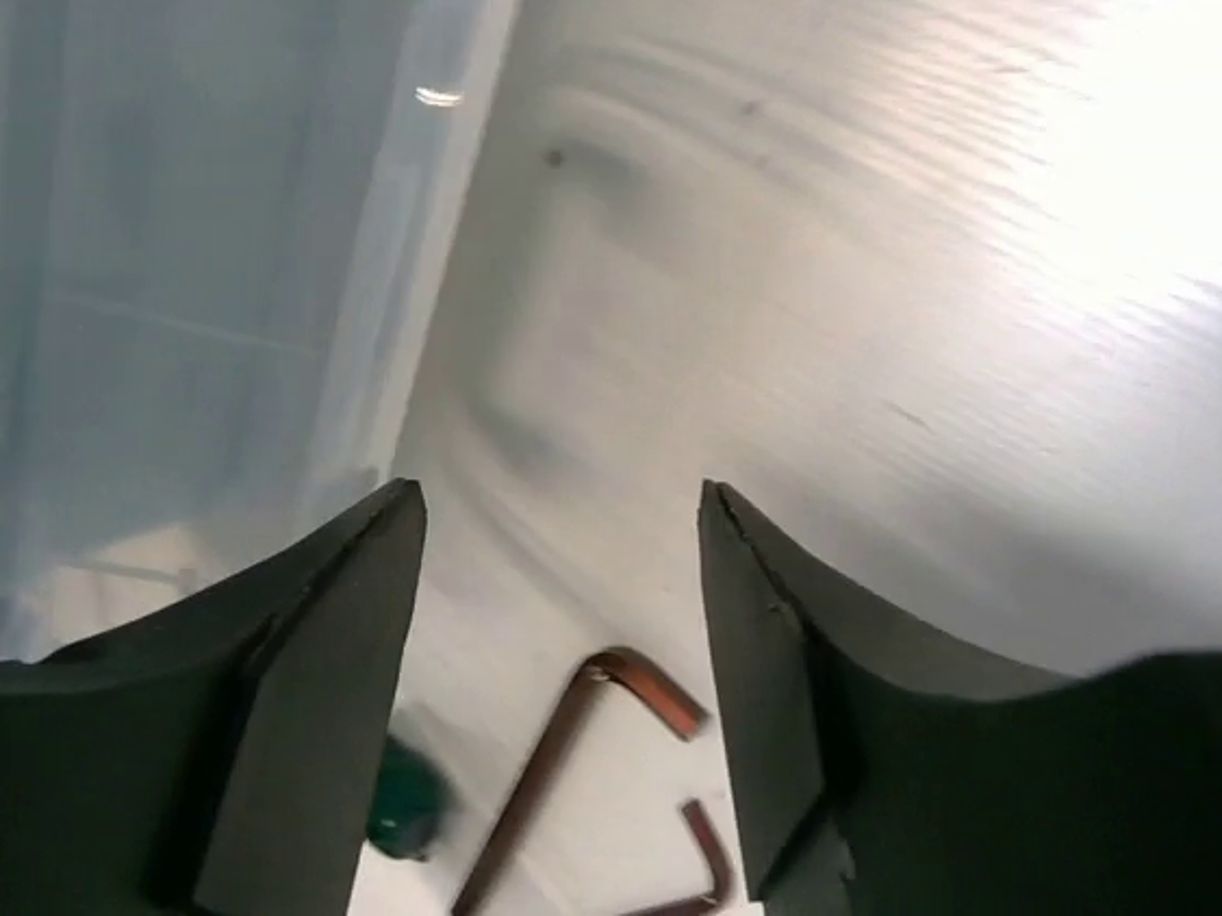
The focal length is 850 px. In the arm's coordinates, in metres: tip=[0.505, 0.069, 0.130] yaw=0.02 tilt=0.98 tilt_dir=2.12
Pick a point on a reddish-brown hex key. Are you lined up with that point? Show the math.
Reddish-brown hex key: at (626, 667)
Going straight down, the gripper lands at: (820, 440)
Error right in the picture ≈ -0.067 m
Error up in the picture ≈ -0.083 m
Picture right, in the arm's axes = (cos(yaw), sin(yaw)) = (cos(0.02), sin(0.02)) = (1.000, 0.020)
Picture up, in the arm's axes = (-sin(yaw), cos(yaw)) = (-0.020, 1.000)
Move = error right * picture right + error up * picture up = -0.067 * (1.000, 0.020) + (-0.083) * (-0.020, 1.000) = (-0.065, -0.084) m
Target = tip + move = (0.505, 0.069) + (-0.065, -0.084) = (0.440, -0.015) m
Distance to move = sqrt((-0.065)^2 + (-0.084)^2) = 0.106 m
Lined up (within 0.02 m)? 0.106 >= 0.02, so no
